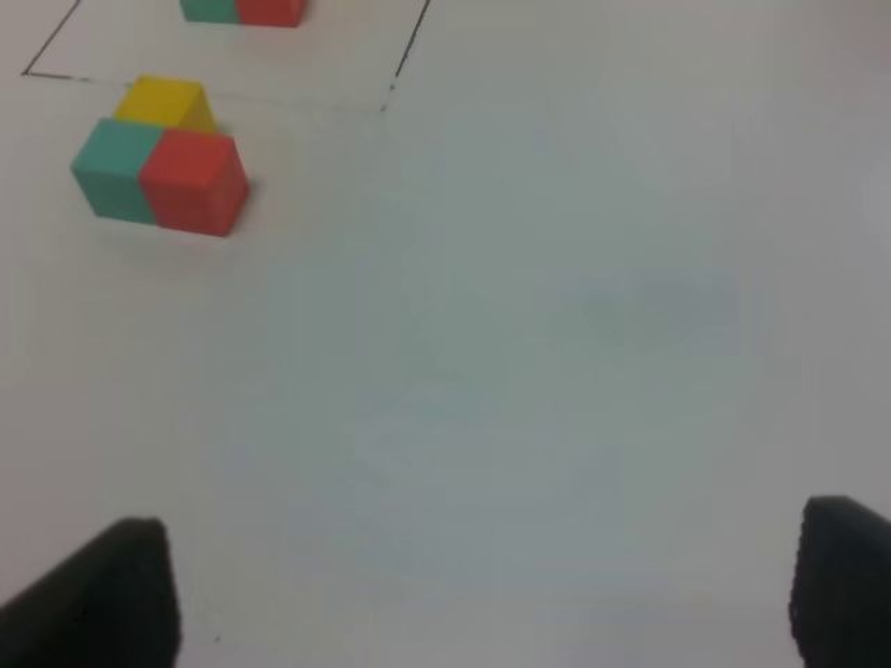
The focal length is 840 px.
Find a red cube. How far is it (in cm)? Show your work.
Position in the image: (192, 180)
Endpoints: (139, 175), (248, 189)
Span in the image = √((248 - 139)² + (189 - 175)²) = 110 px
Actual span ≈ 6.0 cm
Depth = focal length · actual span / span in the image = 840 · 6.0 / 110 = 45.8 cm
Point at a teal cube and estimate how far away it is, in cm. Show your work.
Position in the image: (106, 167)
Endpoints: (111, 217), (120, 121)
Span in the image = √((120 - 111)² + (217 - 121)²) = 96 px
Actual span ≈ 5.1 cm
Depth = focal length · actual span / span in the image = 840 · 5.1 / 96 = 44.6 cm
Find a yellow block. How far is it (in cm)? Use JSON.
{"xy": [171, 103], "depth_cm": 46.8}
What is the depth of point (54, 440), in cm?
38.5
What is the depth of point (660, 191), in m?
0.47
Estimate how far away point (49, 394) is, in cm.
40.1
